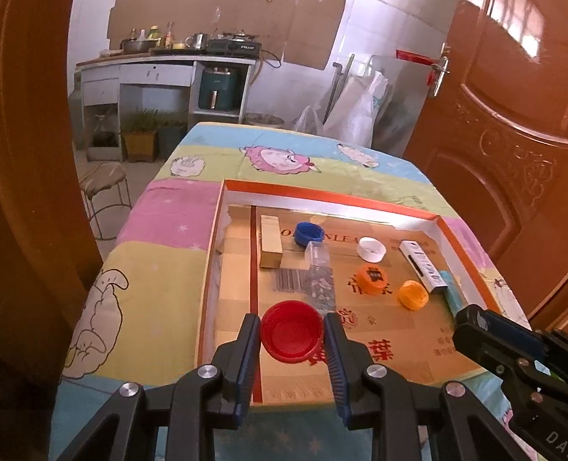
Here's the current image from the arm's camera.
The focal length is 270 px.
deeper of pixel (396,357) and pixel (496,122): pixel (496,122)
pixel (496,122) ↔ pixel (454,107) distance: 8.5 inches
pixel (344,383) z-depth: 2.8 inches
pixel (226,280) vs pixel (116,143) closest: pixel (226,280)
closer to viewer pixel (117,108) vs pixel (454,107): pixel (454,107)
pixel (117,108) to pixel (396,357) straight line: 77.4 inches
